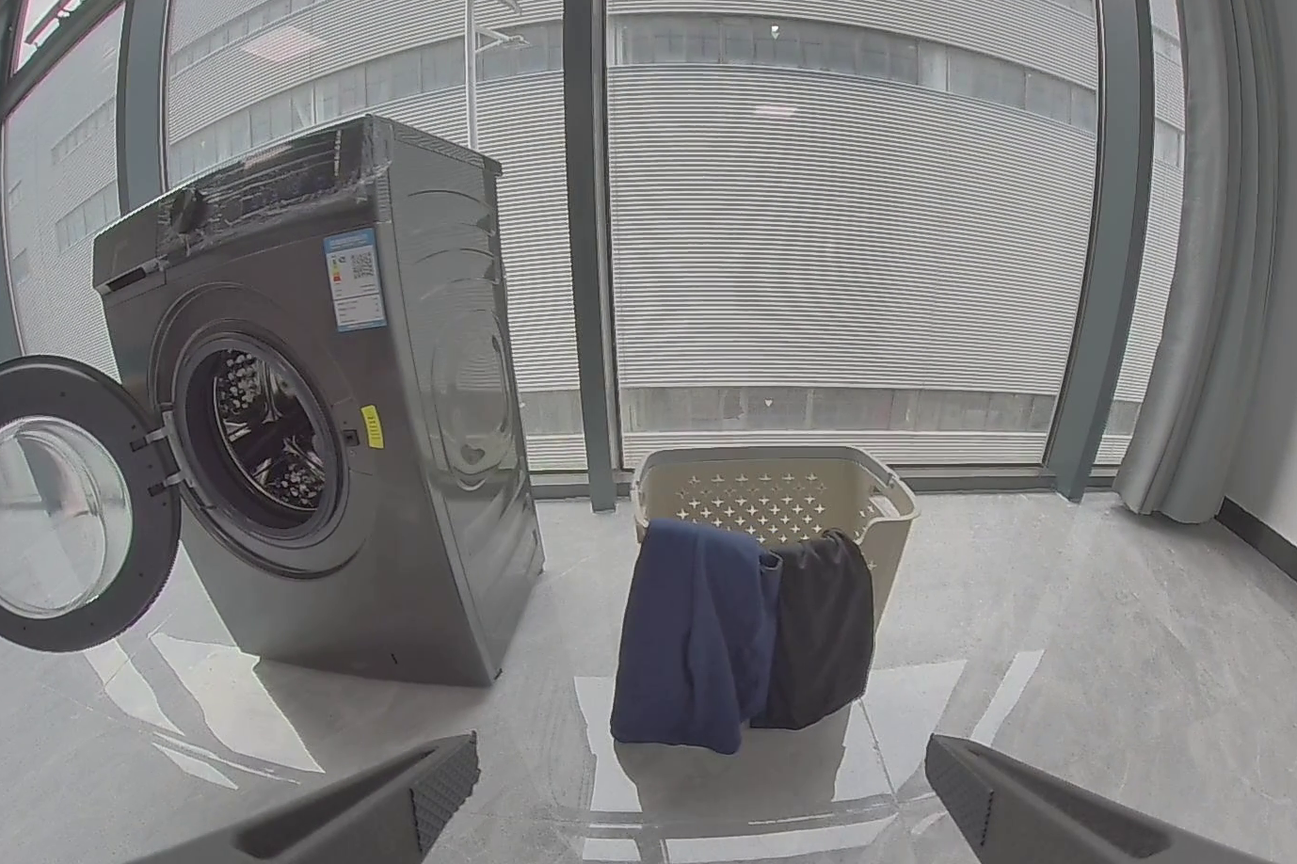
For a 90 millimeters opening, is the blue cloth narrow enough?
no
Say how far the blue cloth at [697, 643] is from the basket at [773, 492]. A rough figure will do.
Taking depth into account, the blue cloth at [697, 643] and the basket at [773, 492] are 341 millimeters apart.
